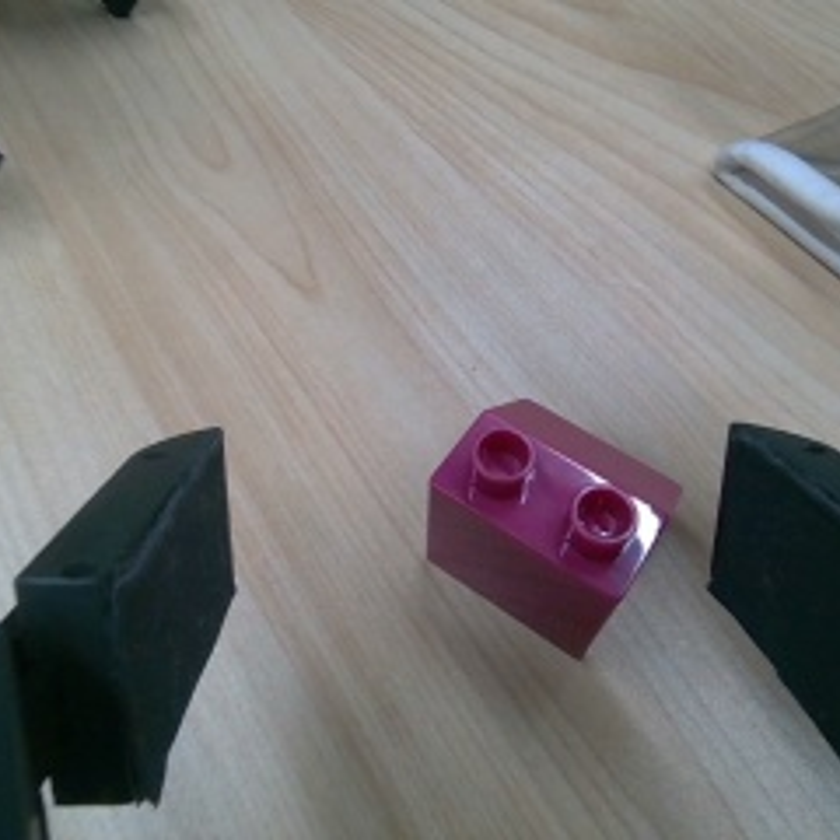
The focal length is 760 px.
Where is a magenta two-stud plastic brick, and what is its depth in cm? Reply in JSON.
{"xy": [554, 519], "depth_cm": 10.7}
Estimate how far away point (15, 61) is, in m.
0.216
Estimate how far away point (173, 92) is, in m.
0.208
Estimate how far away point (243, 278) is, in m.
0.171
